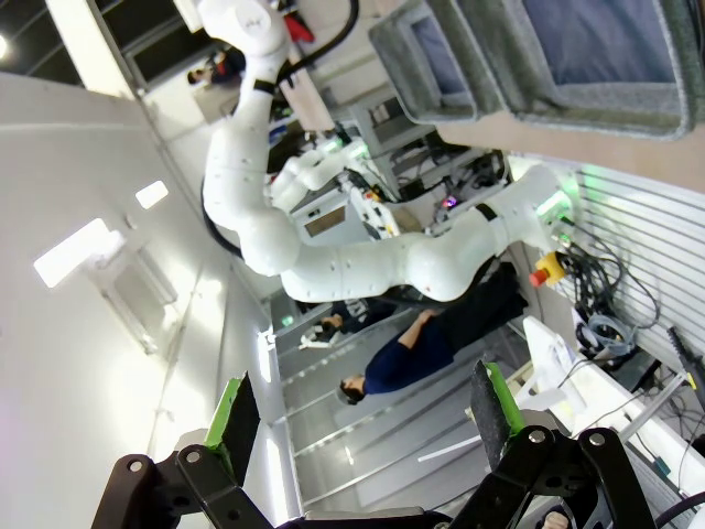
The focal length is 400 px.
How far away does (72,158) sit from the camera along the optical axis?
273.9 cm

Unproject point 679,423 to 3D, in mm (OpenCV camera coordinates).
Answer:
(744, 339, 640)

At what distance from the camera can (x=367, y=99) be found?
211.6cm

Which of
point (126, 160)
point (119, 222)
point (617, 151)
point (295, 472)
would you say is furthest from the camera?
point (126, 160)

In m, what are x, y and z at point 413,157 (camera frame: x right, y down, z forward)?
(0.397, -0.723, 2.419)

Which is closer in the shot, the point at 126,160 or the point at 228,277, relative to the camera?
the point at 126,160

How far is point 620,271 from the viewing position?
709 mm

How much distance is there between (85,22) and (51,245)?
183.68 inches

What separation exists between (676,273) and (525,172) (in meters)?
0.418

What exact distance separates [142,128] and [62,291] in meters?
4.101

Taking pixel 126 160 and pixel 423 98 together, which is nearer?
pixel 423 98

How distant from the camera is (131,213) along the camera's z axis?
350.5cm

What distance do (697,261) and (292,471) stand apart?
3.504 meters

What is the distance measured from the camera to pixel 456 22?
490 millimetres

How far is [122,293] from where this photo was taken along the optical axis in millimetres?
2641

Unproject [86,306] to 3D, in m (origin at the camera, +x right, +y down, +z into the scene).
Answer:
(-1.636, 0.207, 2.133)

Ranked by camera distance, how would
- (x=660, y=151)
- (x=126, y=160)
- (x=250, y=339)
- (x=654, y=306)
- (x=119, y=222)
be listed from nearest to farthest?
(x=660, y=151)
(x=654, y=306)
(x=119, y=222)
(x=126, y=160)
(x=250, y=339)

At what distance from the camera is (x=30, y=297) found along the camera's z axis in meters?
1.649

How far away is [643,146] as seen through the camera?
1.199 ft

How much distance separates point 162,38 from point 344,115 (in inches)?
198.15

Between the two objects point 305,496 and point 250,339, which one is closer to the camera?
point 305,496

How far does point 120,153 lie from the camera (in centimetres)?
391.0

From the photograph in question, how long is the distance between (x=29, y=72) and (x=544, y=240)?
691.4 centimetres
